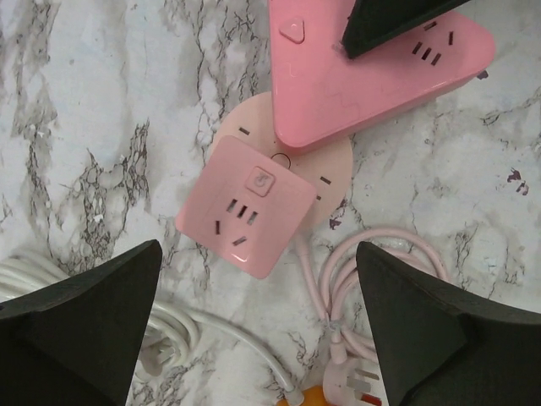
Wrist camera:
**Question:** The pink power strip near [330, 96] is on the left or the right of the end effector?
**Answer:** right

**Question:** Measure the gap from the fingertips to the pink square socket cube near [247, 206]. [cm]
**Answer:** 3 cm

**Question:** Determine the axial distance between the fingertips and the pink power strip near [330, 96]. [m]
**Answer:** 0.09 m

